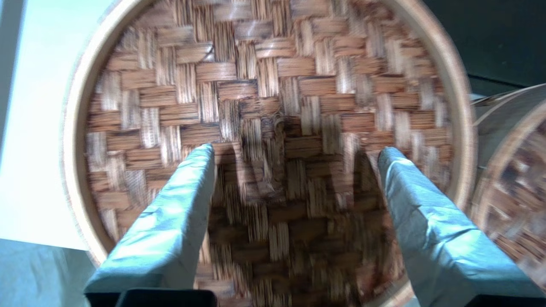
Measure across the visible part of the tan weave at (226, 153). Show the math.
Physical size ≈ 24.5 cm
Endpoints: (86, 153), (451, 153)
Apparent size = 451 − 86 = 365 px
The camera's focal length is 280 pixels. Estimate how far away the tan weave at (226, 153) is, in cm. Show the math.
Depth = focal length × physical size / apparent size = 280 × 24.5 / 365 = 18.8 cm
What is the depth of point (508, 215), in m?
0.202
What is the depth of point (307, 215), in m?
0.180
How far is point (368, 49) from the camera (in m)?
0.182
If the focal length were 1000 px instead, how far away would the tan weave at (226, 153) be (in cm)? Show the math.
Depth = focal length × physical size / apparent size = 1000 × 24.5 / 365 = 67.1 cm
